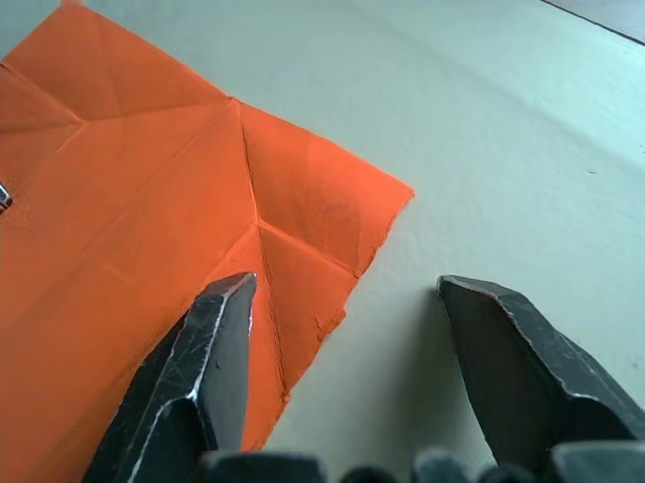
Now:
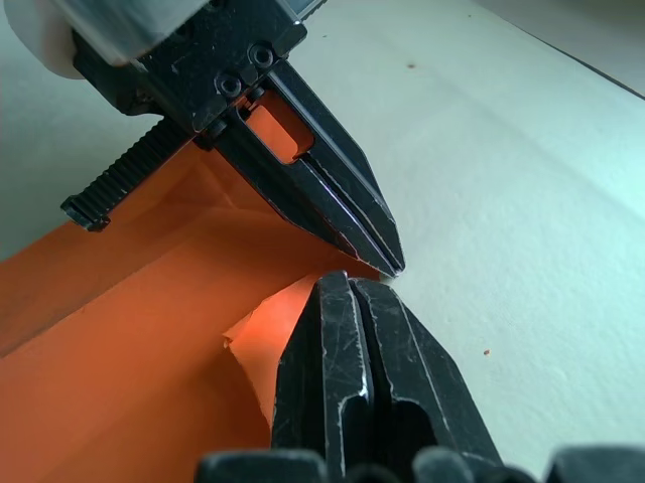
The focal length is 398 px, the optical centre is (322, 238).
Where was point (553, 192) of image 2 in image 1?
[420, 75]
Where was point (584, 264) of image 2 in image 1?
[444, 136]
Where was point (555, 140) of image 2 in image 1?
[426, 29]
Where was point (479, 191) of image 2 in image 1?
[342, 80]
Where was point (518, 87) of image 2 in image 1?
out of view
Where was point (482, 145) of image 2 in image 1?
[350, 39]
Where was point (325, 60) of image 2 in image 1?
out of view
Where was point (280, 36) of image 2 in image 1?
out of view
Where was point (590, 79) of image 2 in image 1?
out of view
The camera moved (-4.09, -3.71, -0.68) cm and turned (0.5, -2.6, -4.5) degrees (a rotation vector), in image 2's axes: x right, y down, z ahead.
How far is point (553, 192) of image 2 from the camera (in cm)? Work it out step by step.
Same point in image 1: (420, 75)
Lens distortion: small
Corrected for the turn = (420, 75) rotated by (-0.5, 2.6, 4.5) degrees = (452, 86)
Parallax in y = 86 - 192 = -106 px
Pixels from centre = 86 - 238 = -152 px
Depth = (focal length * move down - pixels from centre * move ahead) / parallax = (398 * (-3.71) - (-152) * (-0.68)) / (-106) = (-1476.58 - 103.36) / (-106) = -1579.94 / (-106) = 14.9 cm
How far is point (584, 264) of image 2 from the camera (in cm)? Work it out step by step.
Same point in image 1: (444, 136)
Lens distortion: small
Corrected for the turn = (444, 136) rotated by (-0.5, 2.6, 4.5) degrees = (471, 149)
Parallax in y = 149 - 264 = -115 px
Pixels from centre = 149 - 238 = -89 px
Depth = (focal length * move down - pixels from centre * move ahead) / parallax = (398 * (-3.71) - (-89) * (-0.68)) / (-115) = (-1476.58 - 60.52) / (-115) = -1537.1 / (-115) = 13.4 cm
